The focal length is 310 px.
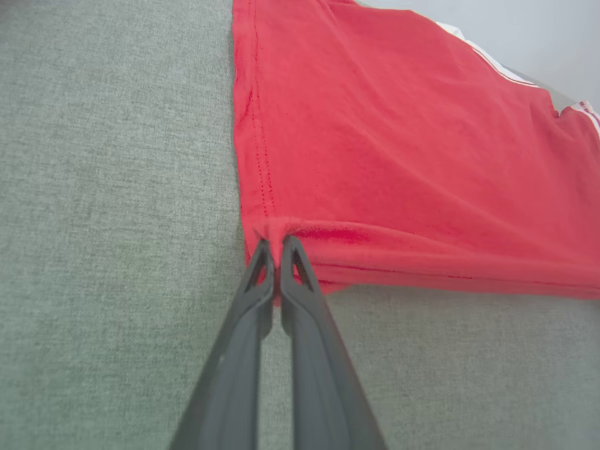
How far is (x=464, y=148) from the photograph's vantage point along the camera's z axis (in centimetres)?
24.9

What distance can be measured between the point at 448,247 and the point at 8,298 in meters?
0.219

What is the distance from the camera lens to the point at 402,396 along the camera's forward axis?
152mm

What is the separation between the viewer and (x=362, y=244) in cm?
16.2

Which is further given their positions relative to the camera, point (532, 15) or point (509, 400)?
point (532, 15)

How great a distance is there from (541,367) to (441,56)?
26.8 centimetres

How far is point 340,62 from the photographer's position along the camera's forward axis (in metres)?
0.235

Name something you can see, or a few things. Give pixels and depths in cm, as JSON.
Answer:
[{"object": "garment", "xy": [404, 157], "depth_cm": 21.5}]

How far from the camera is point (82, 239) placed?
11.8 centimetres

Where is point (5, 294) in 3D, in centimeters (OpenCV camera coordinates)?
(-11.1, 2.6, 10.1)

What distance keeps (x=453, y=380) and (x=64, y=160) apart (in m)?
0.226

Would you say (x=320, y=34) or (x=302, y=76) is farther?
(x=320, y=34)

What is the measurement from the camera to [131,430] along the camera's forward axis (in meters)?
0.104

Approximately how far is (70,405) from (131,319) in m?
0.037

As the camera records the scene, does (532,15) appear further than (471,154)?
Yes

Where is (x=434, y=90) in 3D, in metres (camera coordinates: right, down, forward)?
(0.116, -0.116, 0.272)

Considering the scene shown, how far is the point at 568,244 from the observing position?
0.832 feet

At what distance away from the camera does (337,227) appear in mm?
155
